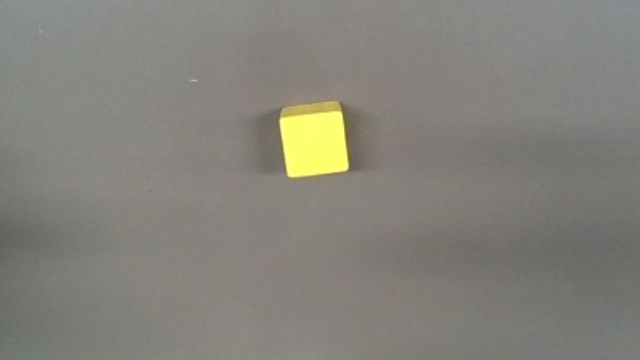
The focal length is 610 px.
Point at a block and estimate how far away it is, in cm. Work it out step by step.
Position in the image: (313, 141)
Endpoints: (282, 143), (345, 136)
Size in the image = sqrt((345 - 282)^2 + (143 - 136)^2) = 63 px
Real size: about 5.0 cm
Depth = focal length * real size / size in the image = 610 * 5.0 / 63 = 48.4 cm
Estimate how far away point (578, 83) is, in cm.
50.6
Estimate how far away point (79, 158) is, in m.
0.531
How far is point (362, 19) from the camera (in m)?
0.491
